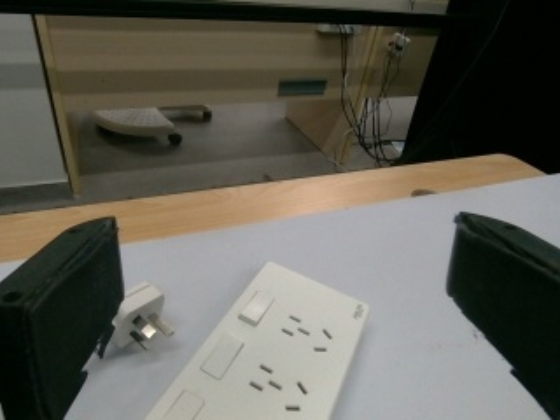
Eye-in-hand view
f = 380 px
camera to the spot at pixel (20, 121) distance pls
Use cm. ~112.6 cm
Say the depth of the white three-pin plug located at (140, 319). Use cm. ~23.6 cm
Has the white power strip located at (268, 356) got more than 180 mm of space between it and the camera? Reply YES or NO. YES
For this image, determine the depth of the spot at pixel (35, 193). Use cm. ~128.0 cm
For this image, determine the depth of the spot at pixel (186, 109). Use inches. ~80.9 in
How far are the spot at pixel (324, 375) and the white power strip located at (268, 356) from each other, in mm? ~35 mm
